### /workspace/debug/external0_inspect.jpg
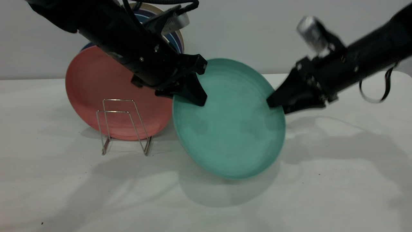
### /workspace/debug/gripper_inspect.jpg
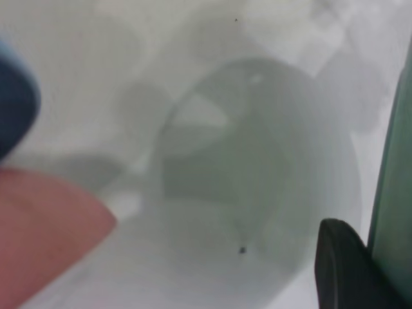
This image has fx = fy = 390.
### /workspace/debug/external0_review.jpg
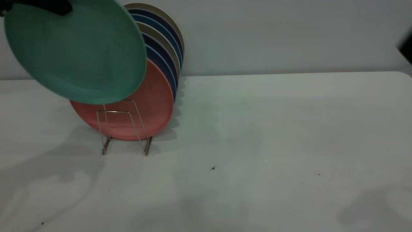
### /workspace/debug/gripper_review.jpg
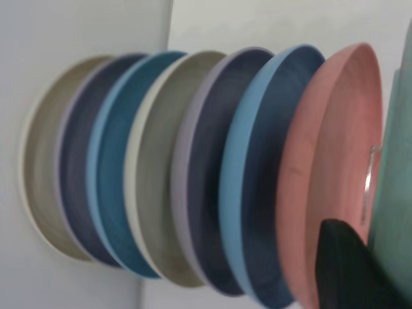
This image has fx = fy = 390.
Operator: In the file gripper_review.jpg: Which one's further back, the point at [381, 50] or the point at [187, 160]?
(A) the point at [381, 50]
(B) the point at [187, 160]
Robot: A
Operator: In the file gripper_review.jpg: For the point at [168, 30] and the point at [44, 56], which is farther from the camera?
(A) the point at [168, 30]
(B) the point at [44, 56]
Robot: A
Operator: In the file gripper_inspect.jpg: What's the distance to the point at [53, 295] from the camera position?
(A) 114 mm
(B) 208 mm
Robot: B
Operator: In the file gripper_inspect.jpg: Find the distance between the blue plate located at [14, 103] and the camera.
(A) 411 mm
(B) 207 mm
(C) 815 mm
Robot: B
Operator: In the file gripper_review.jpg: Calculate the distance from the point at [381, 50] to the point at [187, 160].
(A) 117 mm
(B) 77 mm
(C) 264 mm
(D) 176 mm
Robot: C
